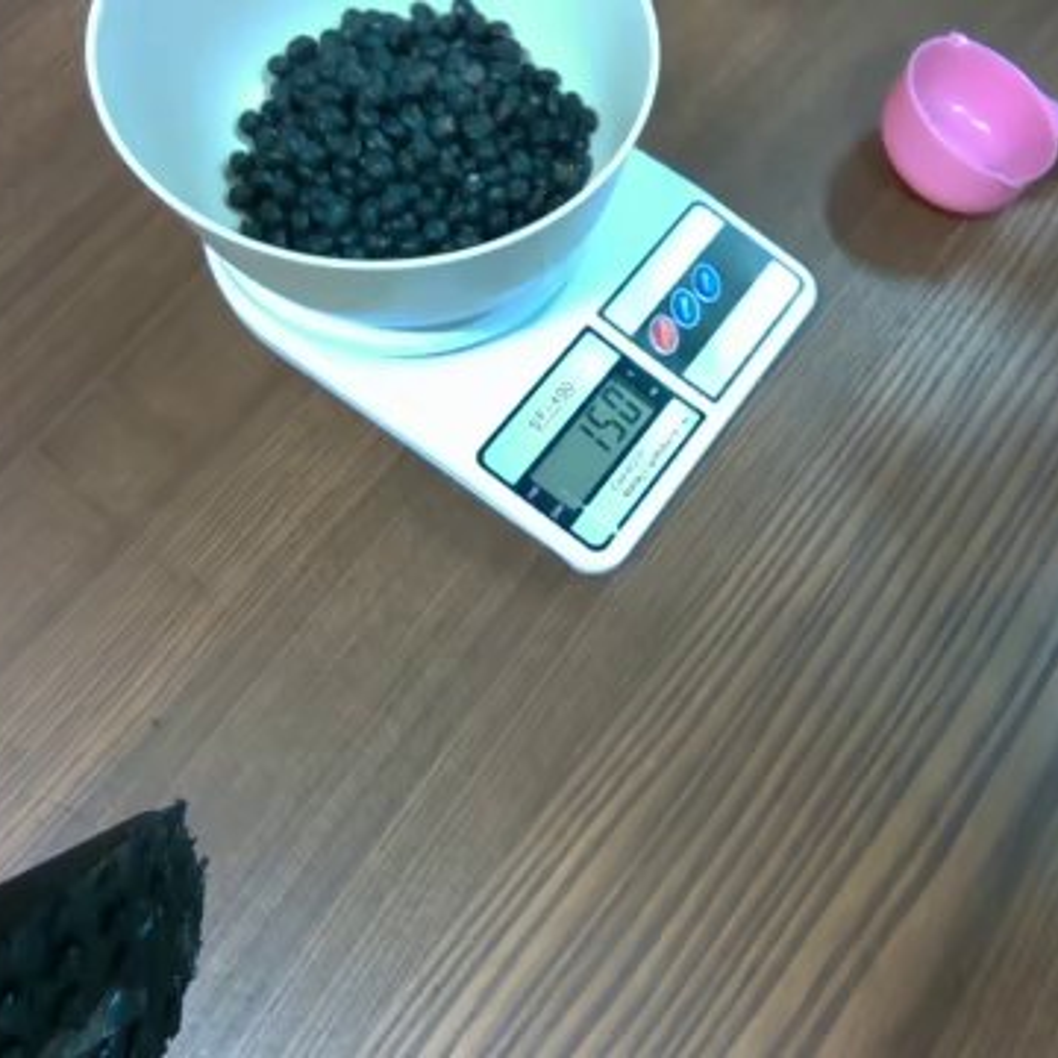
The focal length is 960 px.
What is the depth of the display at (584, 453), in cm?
35.7
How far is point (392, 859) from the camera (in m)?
0.306
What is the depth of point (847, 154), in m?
0.415
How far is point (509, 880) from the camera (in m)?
0.308
